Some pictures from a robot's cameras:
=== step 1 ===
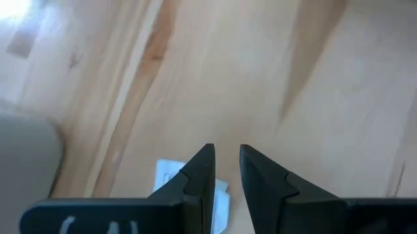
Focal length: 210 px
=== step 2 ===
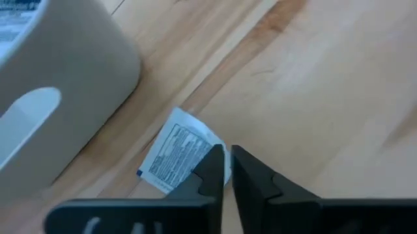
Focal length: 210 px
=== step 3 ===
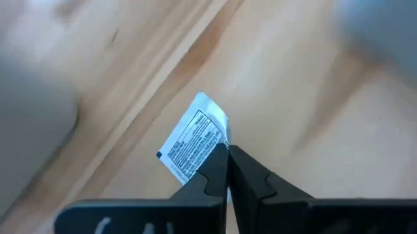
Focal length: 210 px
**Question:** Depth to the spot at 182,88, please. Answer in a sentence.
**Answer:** It's about 14.6 cm away.

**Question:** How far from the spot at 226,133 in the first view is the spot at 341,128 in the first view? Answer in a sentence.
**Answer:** The distance is about 7.3 cm.

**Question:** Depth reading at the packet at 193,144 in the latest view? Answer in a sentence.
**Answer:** The camera is 12.2 cm from the packet at 193,144 in the latest view.

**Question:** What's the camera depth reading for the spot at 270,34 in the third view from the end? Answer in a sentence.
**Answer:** That's 14.2 cm.

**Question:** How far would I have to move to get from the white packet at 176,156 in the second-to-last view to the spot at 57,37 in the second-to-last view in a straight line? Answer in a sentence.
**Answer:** My estimate is 8.6 cm.

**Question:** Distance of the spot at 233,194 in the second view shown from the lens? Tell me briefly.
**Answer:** Close to 12.9 cm.

